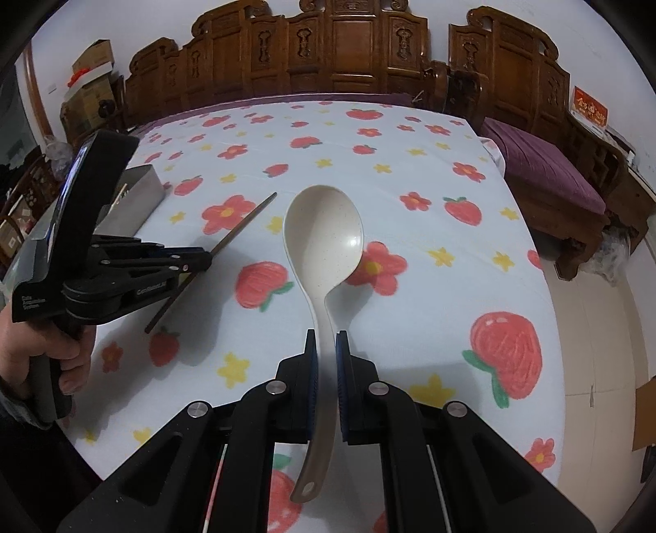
Prompt: I need to know: is the point at (349, 437) over 0.027 m from the camera? Write 1 for yes and 0 for no.
Response: 1

Prompt: I need to know: is the point at (299, 137) over 0.5 m from the camera? Write 1 for yes and 0 for no.
Response: 0

Prompt: I need to know: is the point at (149, 199) over 0.6 m from the camera? Write 1 for yes and 0 for no.
Response: 0

Prompt: I need to know: is the point at (268, 404) over 0.15 m from the camera? Write 1 for yes and 0 for no.
Response: 0

Prompt: I need to know: is the point at (143, 254) over 0.3 m from the camera? Write 1 for yes and 0 for no.
Response: 0

